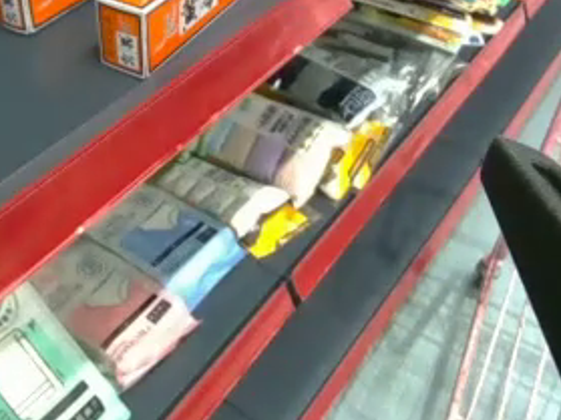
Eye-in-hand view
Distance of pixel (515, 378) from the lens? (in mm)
1358 mm
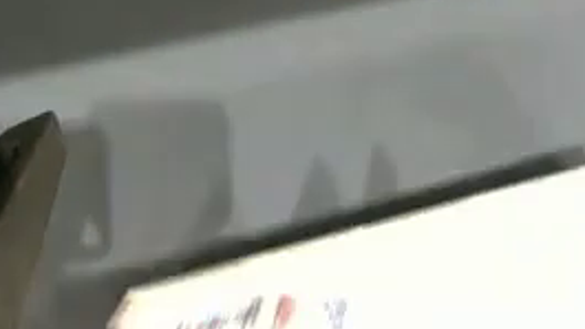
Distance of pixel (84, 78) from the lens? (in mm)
260 mm
